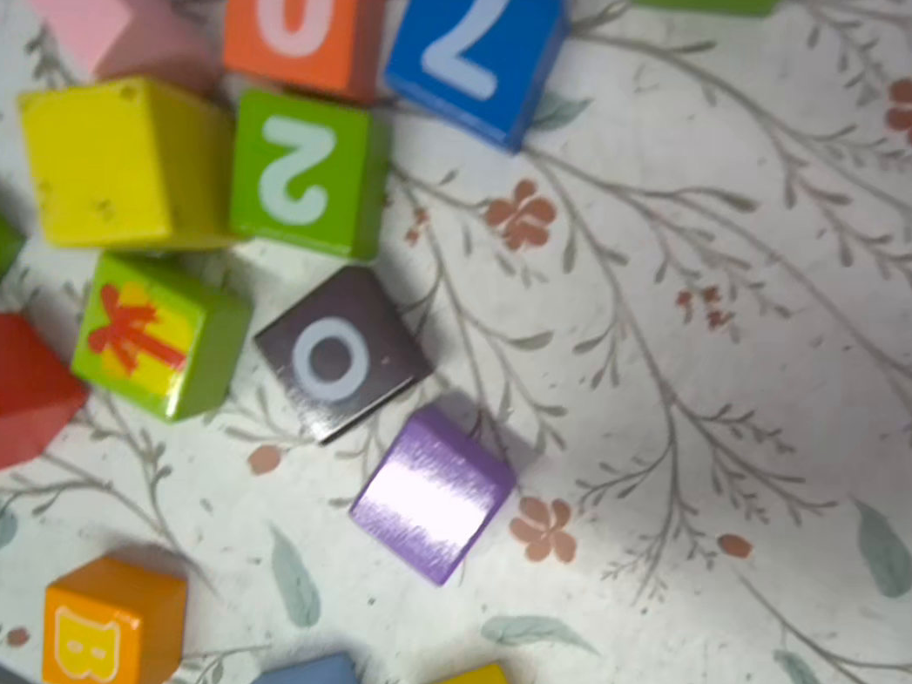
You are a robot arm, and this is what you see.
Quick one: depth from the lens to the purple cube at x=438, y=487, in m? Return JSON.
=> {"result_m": 0.14}
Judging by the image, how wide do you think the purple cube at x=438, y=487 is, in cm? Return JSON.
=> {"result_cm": 3}
